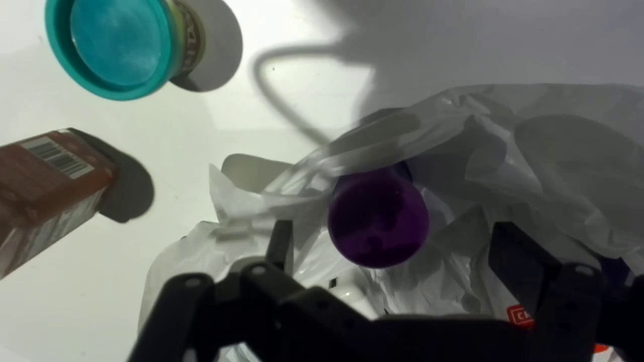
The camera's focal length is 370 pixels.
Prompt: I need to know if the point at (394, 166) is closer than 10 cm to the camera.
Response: No

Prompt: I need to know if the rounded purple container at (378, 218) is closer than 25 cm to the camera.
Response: Yes

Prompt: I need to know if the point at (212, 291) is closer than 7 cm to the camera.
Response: No

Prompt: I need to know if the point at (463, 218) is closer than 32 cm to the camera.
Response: Yes

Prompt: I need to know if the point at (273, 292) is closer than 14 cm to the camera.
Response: Yes

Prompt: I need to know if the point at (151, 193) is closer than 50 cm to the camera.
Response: Yes

